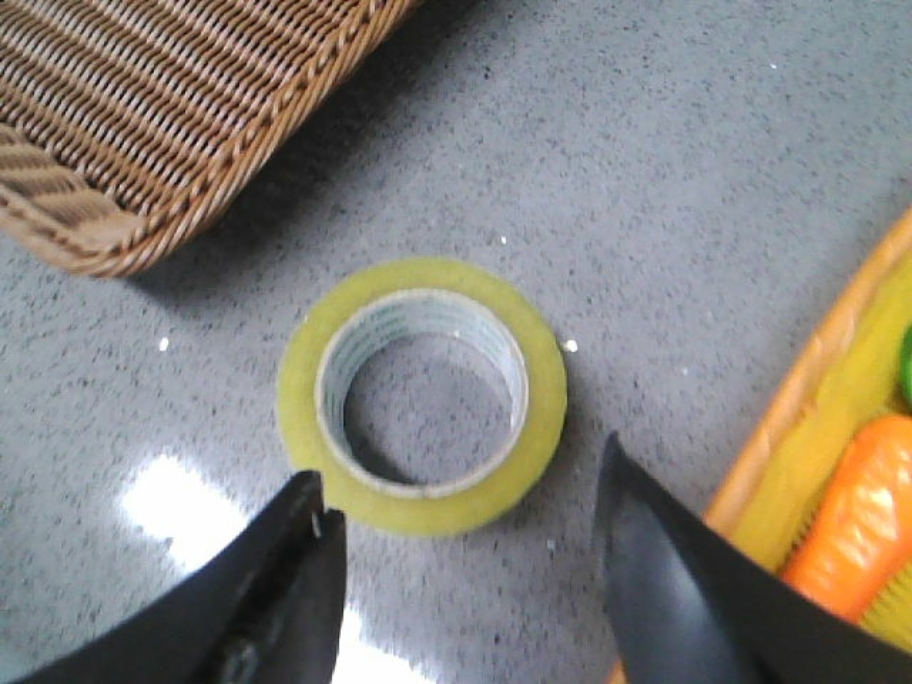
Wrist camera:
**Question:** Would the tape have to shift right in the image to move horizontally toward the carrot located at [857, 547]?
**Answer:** yes

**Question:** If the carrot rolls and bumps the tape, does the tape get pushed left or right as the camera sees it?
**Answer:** left

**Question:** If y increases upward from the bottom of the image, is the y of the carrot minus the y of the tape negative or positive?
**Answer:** negative

